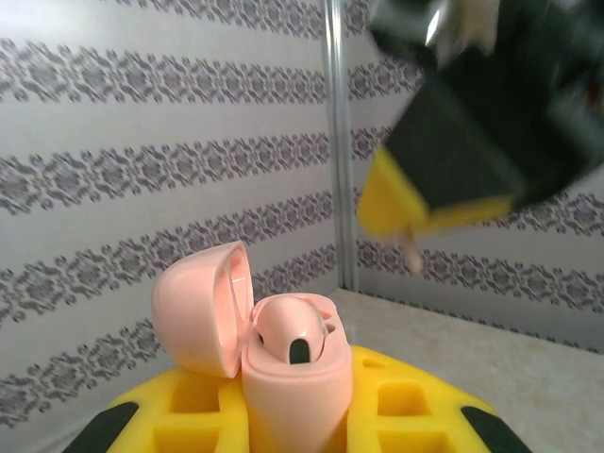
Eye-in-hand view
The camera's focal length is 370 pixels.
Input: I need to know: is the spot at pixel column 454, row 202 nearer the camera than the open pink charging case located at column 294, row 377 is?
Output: no
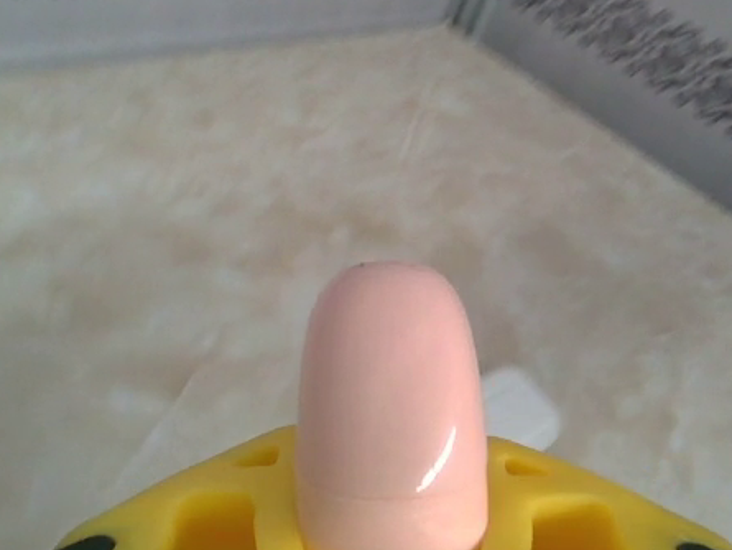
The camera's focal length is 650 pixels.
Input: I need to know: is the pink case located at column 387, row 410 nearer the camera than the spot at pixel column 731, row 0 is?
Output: yes
